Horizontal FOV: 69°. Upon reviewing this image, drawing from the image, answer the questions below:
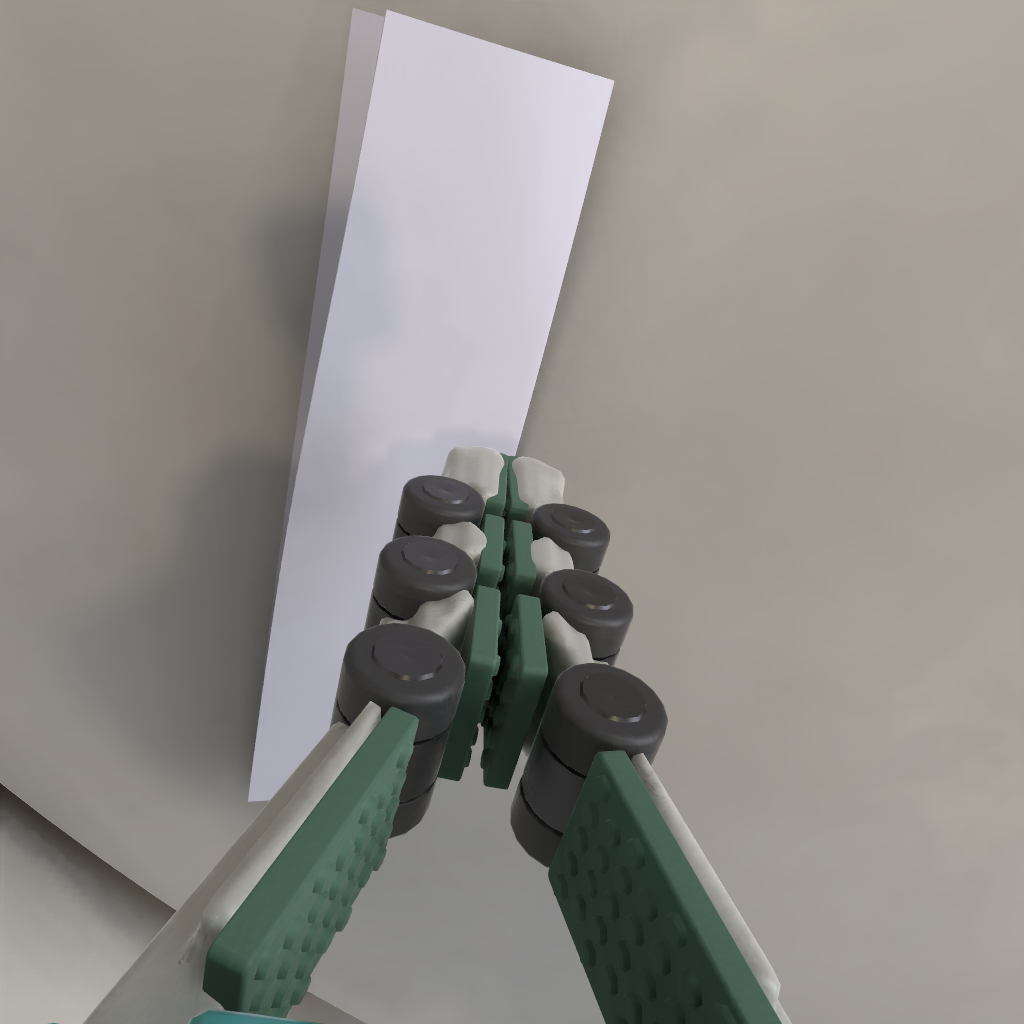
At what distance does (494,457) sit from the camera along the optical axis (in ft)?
0.50

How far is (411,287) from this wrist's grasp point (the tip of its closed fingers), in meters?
0.05

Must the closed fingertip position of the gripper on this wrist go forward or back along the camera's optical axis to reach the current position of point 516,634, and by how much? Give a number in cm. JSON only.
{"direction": "back", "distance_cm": 4.5}

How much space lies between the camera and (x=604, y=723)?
0.291 ft

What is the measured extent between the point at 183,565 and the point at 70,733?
0.260 feet

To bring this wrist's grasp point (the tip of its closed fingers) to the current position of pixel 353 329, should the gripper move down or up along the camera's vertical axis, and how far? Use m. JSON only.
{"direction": "up", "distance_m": 0.042}

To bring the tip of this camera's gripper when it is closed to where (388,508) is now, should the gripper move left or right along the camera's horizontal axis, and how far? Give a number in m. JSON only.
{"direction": "left", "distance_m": 0.028}

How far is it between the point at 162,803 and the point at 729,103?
0.27 metres

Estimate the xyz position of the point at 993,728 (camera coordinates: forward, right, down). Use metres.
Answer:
(0.244, 0.157, 0.071)

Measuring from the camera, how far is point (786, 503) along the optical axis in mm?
206

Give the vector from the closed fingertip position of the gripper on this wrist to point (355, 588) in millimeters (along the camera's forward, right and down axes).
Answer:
(51, -38, 16)

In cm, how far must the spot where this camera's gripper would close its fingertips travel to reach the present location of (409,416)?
4.2

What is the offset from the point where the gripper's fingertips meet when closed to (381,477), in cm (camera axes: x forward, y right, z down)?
(3.2, -2.8, -1.3)

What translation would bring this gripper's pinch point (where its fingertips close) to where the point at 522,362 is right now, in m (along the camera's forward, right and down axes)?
(0.030, 0.006, -0.041)

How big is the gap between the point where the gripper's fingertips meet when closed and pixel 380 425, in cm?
4.2

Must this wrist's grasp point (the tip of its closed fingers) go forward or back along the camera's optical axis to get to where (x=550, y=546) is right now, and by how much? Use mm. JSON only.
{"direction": "back", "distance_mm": 23}

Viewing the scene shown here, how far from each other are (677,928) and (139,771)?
23.2cm

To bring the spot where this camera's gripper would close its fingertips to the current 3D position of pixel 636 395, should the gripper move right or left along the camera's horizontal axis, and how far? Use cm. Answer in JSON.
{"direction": "right", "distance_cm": 3.5}

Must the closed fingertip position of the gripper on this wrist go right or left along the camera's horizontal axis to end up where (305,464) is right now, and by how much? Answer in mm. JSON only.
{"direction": "left", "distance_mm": 43}

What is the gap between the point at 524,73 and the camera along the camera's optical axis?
136 millimetres
